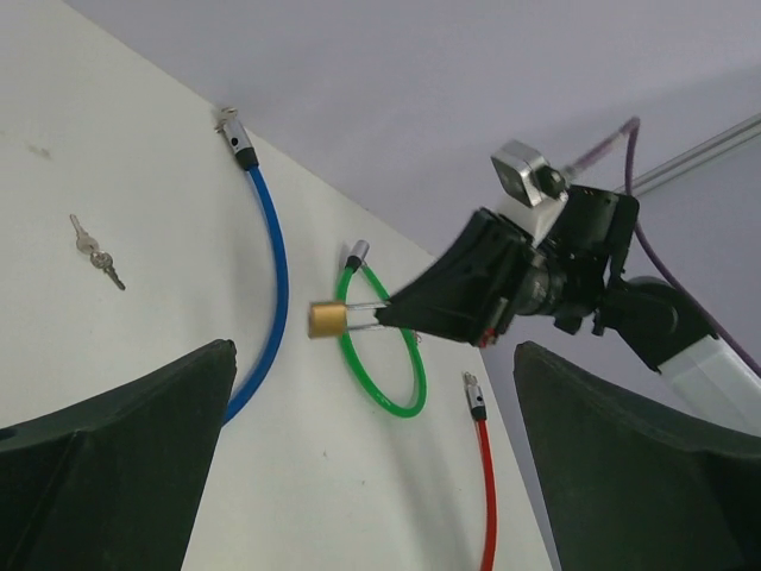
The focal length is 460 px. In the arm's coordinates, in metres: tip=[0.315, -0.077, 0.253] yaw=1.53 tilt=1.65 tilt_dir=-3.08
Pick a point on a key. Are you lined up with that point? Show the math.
Key: pixel (101, 261)
Going straight down, the gripper lands at: (27, 529)
Error right in the picture ≈ -0.048 m (measured in the arm's xy plane; from this camera angle, the point appears right of the landing spot)
Error up in the picture ≈ 0.184 m
Picture right, in the arm's axes = (cos(yaw), sin(yaw)) = (cos(1.53), sin(1.53)) = (0.041, 0.999)
Picture up, in the arm's axes = (-sin(yaw), cos(yaw)) = (-0.999, 0.041)
Move = error right × picture right + error up × picture up = -0.048 × (0.041, 0.999) + 0.184 × (-0.999, 0.041) = (-0.186, -0.040) m
Target = tip + move = (0.315, -0.077) + (-0.186, -0.040) = (0.129, -0.117) m
Length of the move = √((-0.186)² + (-0.040)²) = 0.190 m
Lined up (within 0.02 m)? 0.190 ≥ 0.02, so no
